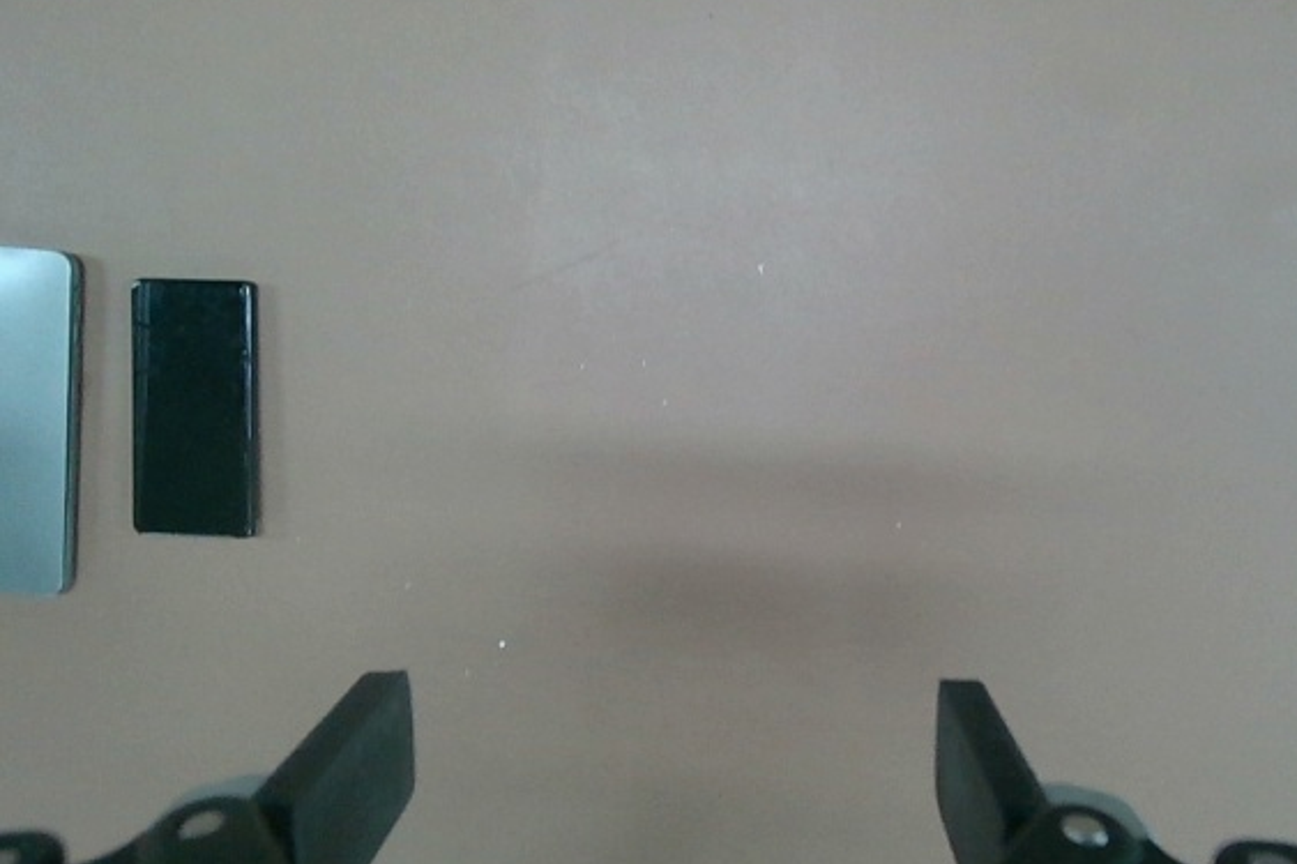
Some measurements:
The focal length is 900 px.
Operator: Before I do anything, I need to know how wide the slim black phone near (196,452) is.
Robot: 76mm.
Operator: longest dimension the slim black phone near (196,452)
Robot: 156mm.
